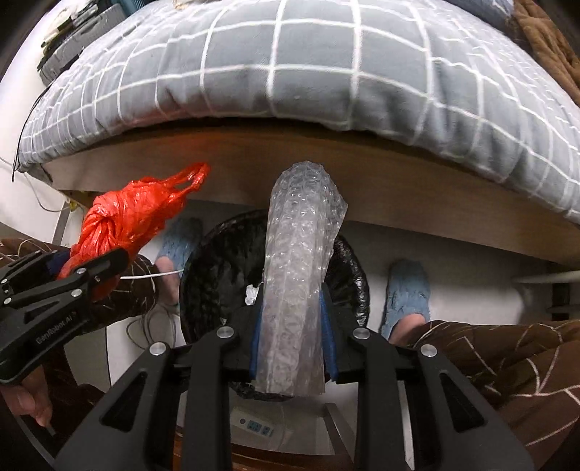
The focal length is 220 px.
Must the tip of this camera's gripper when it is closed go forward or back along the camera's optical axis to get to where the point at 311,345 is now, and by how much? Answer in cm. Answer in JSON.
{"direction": "back", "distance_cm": 3.4}

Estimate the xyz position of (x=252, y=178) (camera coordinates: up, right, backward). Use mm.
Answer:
(68, -51, -257)

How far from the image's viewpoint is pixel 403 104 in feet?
0.34

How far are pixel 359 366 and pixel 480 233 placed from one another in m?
0.34

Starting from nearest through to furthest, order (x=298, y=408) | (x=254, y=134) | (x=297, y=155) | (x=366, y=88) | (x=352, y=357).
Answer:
(x=352, y=357), (x=366, y=88), (x=254, y=134), (x=297, y=155), (x=298, y=408)

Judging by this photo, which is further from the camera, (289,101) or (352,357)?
(289,101)

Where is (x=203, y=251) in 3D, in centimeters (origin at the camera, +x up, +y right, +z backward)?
(-2.4, -14.3, -32.5)

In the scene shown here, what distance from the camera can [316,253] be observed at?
121 mm

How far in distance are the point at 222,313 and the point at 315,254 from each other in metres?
0.33

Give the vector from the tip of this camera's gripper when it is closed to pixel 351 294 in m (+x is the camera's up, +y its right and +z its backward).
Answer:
(-0.046, 0.080, -0.178)

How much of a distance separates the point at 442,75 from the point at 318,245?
5.44 inches

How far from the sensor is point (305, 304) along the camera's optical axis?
104mm

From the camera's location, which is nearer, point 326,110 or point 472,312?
point 326,110

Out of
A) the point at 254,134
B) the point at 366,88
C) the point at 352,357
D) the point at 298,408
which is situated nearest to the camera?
the point at 352,357

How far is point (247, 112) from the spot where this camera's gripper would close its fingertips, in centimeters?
12.4

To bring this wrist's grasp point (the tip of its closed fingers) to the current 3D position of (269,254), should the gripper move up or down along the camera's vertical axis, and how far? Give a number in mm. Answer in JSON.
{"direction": "up", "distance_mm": 26}

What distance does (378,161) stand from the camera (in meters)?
0.18

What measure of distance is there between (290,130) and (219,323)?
1.105ft

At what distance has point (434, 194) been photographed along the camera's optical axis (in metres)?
0.21

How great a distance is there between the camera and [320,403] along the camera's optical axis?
45.4 centimetres

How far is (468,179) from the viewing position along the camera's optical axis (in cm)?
16.3

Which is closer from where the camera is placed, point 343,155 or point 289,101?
point 289,101

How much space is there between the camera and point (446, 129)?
0.11 m

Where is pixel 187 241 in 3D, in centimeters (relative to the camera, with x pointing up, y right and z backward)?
(-1.5, -28.5, -54.3)

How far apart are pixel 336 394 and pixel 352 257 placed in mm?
410

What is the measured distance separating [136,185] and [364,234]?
20.44 inches

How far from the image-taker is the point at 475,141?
0.11 metres
